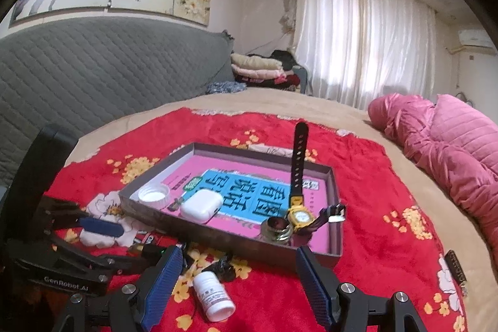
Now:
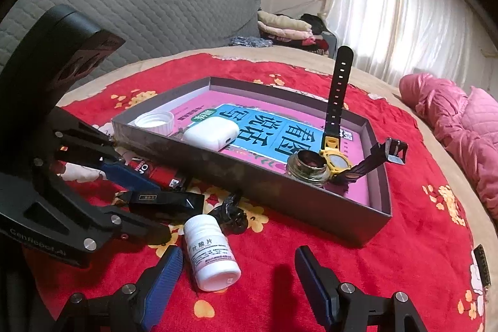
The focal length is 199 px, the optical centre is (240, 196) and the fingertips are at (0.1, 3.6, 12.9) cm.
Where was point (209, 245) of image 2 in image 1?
[212, 292]
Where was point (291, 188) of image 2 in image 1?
[265, 246]
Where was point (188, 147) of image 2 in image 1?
[185, 221]
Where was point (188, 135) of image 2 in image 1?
[183, 209]
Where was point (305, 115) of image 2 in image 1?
[277, 172]
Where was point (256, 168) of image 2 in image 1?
[237, 236]
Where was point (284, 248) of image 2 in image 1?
[265, 288]
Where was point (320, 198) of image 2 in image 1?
[286, 252]
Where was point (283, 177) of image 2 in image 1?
[258, 241]
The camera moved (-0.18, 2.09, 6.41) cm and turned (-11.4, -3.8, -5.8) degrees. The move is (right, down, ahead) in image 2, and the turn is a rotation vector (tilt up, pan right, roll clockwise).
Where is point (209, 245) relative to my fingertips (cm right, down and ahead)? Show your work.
In image 1: (212, 292)
Lens distortion: too large to triangulate
Estimated depth ≈ 11.2 cm
Right of the camera = (x - centre x) * depth / focal length = (209 - 240) * 11.2 / 199 = -1.7 cm
Down from the camera = (y - centre y) * depth / focal length = (245 - 196) * 11.2 / 199 = 2.8 cm
From the fingertips = (right, down, depth) - fingertips = (-1.7, 2.8, 11.2) - (0.1, 3.6, 12.9) = (-1.8, -0.8, -1.7) cm
Is that point where the fingertips would close? maybe
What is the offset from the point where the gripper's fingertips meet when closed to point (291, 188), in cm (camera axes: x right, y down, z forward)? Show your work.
In image 1: (265, 246)
Lens distortion: too large to triangulate
Estimated depth ≈ 13.8 cm
Right of the camera ≈ 3.7 cm
Down from the camera ≈ -0.5 cm
From the fingertips = (right, down, depth) - fingertips = (3.7, -0.5, 13.8) - (0.1, 3.6, 12.9) = (3.6, -4.1, 0.9) cm
Is that point where the fingertips would close? no
